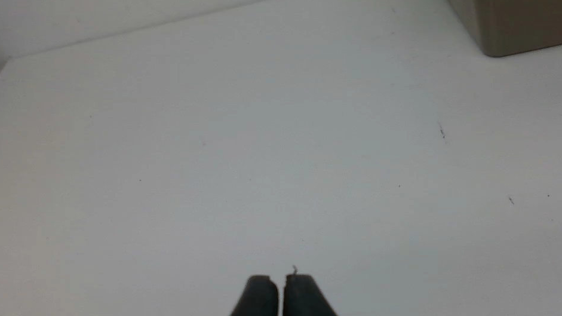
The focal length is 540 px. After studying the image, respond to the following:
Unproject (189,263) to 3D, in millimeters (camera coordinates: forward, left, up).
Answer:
(309, 53, -61)

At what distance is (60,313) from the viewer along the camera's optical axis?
299 millimetres

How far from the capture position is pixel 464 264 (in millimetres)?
273

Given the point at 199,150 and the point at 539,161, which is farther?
the point at 199,150

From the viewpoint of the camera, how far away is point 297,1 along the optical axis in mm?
539

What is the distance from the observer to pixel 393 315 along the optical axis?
0.259 meters

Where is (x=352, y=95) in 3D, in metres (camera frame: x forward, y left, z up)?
(0.401, -0.052, 0.046)

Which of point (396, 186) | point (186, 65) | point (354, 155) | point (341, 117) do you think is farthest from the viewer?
point (186, 65)

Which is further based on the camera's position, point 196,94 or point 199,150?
point 196,94

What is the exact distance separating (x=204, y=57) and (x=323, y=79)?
12.6 cm

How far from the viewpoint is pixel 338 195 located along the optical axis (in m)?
0.327

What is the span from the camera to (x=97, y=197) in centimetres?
37.2

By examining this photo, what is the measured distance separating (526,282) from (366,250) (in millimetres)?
78

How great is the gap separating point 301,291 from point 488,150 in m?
0.259

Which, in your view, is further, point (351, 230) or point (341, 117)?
point (341, 117)

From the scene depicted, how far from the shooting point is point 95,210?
0.361m

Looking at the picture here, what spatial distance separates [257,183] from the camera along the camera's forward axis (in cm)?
35.0

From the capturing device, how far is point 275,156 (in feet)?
1.204

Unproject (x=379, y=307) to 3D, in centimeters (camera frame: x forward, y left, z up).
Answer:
(26.3, -4.8, -7.3)

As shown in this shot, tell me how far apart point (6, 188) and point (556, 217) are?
369mm

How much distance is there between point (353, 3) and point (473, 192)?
262 mm

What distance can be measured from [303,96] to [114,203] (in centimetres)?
16.0

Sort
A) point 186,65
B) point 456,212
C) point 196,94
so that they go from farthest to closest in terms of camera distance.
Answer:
point 186,65
point 196,94
point 456,212
